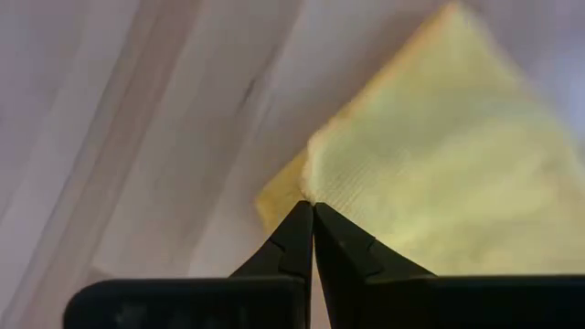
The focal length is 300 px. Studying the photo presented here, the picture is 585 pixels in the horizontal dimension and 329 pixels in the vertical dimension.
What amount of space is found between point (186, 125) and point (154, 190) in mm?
36

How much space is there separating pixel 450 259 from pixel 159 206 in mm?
154

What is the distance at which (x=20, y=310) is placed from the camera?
14.1cm

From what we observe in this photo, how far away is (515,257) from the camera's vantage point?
0.537 feet

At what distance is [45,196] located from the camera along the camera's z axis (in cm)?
14.0

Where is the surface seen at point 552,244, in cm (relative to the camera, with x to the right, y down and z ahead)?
(14.7, 4.5, 16.6)

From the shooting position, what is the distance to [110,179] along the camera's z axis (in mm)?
143

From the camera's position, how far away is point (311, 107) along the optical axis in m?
0.152

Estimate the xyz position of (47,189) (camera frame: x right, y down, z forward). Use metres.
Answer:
(-0.117, 0.011, 0.140)

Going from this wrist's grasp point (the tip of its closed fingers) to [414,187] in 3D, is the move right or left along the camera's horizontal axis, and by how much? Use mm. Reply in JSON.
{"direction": "right", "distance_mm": 52}

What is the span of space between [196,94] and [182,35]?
2.9 centimetres

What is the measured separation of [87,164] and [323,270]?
0.124 m

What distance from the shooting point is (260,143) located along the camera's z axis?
150 mm

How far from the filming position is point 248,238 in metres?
0.152

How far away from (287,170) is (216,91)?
0.172ft

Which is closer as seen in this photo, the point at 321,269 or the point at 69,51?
the point at 321,269

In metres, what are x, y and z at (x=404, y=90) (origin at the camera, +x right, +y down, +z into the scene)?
(0.056, -0.038, 0.148)

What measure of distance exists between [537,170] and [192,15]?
0.647ft

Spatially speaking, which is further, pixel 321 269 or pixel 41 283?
pixel 41 283

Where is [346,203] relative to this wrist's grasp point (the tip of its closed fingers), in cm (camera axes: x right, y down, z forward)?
(1.6, 0.0, 3.6)

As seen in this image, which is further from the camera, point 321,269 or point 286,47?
point 286,47

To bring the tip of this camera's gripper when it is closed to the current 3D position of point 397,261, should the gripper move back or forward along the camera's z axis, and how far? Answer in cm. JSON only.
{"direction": "back", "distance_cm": 4.6}

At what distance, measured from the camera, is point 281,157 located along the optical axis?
0.152 m

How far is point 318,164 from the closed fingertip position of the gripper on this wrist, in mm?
38

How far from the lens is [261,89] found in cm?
14.9
